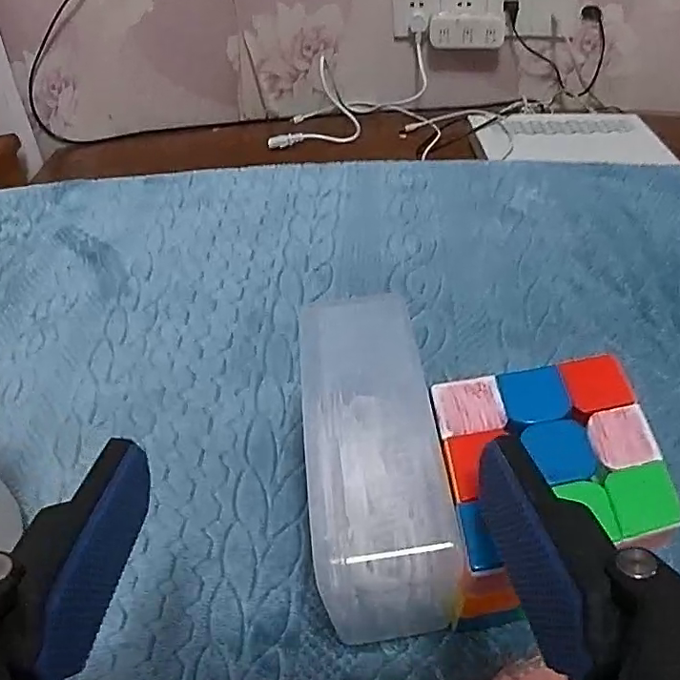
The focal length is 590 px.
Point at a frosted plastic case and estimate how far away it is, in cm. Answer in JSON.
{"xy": [373, 476], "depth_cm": 13.1}
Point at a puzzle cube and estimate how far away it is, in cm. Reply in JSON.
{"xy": [569, 440], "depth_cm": 13.5}
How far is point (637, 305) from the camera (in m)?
0.236
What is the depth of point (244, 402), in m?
0.224
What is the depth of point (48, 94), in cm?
109.9
